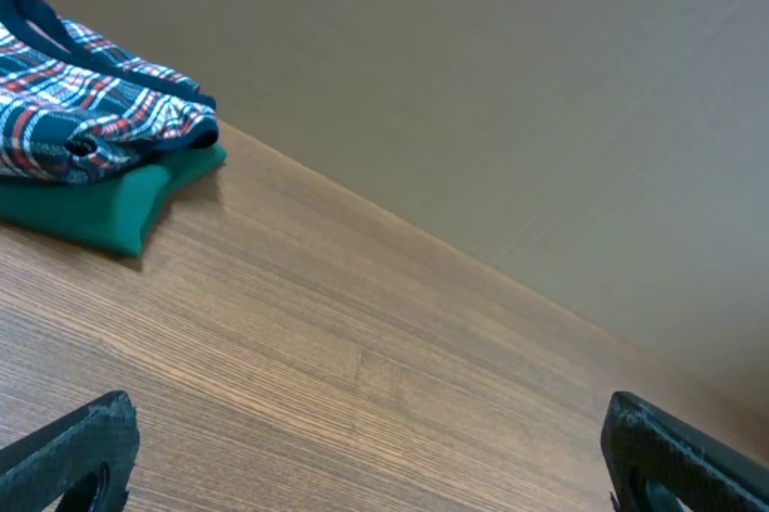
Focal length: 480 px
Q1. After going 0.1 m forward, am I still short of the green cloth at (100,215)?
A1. yes

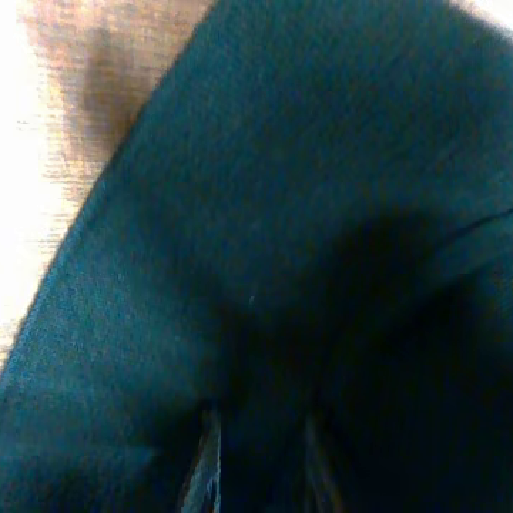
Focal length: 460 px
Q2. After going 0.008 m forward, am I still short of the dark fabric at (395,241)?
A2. yes

